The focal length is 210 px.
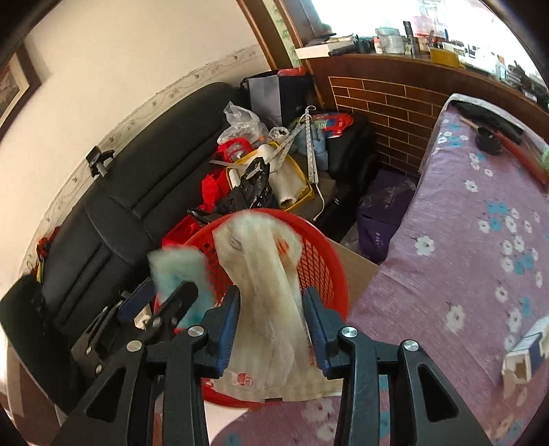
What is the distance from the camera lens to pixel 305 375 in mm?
87

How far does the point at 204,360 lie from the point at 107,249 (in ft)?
3.322

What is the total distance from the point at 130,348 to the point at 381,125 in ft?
3.329

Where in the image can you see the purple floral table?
(480, 240)

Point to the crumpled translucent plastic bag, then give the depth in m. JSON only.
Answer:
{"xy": [261, 274], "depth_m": 0.100}

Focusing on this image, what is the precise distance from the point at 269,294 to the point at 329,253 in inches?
4.00

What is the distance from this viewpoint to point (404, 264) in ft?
0.579

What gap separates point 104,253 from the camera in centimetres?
75.7

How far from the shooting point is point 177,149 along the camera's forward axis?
0.845 meters

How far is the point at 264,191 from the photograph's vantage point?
58.5 cm

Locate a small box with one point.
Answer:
[528,350]

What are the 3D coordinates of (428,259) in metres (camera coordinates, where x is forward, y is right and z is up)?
(0.167, 0.158, -0.022)

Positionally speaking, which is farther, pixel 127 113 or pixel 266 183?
pixel 127 113

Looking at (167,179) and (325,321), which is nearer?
(325,321)

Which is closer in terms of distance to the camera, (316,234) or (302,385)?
(302,385)

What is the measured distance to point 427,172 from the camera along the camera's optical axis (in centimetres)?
23.3

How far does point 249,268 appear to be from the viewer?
10.3cm

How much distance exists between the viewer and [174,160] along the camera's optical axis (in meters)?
0.851

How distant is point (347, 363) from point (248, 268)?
0.065 m

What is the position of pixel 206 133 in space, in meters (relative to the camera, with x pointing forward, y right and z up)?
(0.890, -0.307, 0.495)
